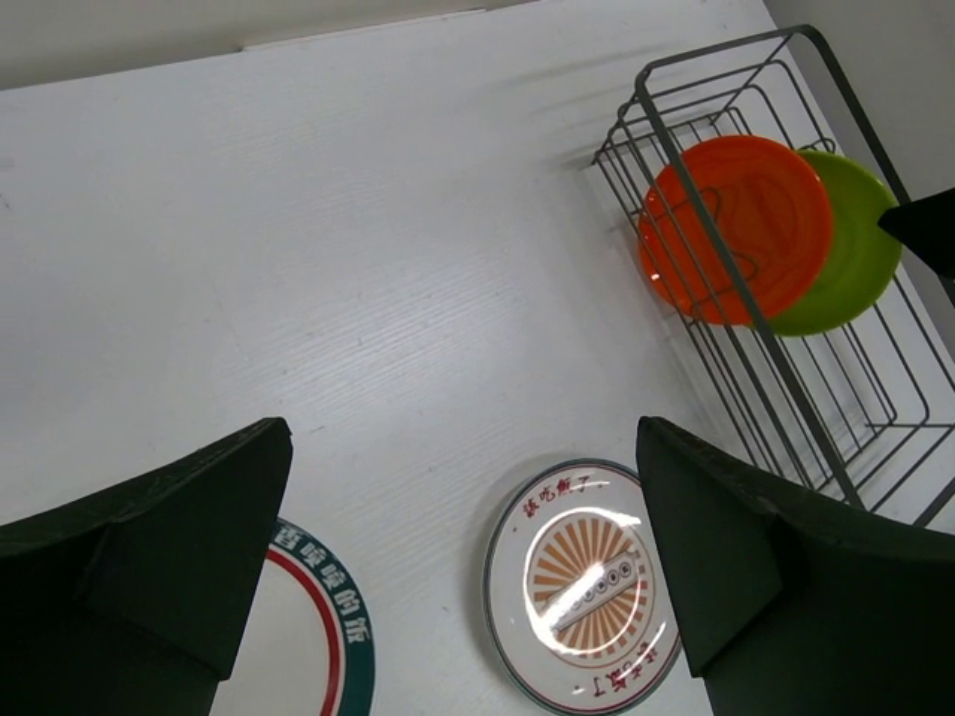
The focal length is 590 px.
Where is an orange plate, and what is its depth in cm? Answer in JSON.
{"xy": [764, 194], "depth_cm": 44.4}
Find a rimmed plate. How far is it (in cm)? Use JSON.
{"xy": [578, 612], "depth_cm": 42.3}
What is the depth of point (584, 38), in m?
0.566
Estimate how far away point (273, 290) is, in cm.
39.2
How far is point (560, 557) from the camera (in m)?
0.427
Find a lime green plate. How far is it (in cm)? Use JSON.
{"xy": [860, 267], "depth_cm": 44.7}
